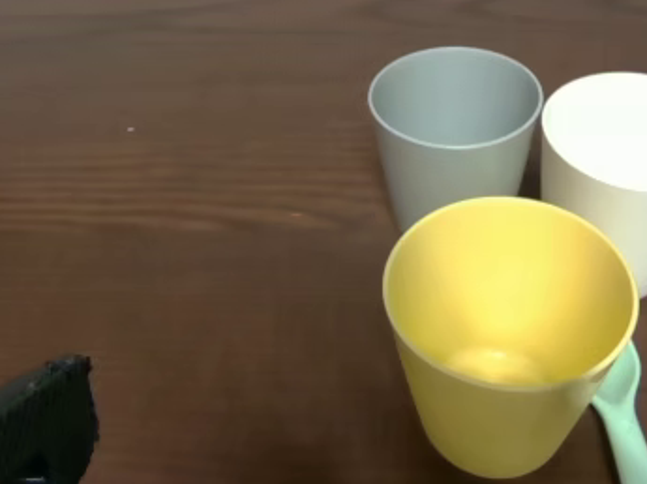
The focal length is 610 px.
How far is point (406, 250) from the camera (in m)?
0.206
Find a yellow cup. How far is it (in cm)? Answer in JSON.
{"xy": [511, 293], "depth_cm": 23.8}
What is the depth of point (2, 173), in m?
0.378
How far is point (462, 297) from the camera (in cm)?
23.8
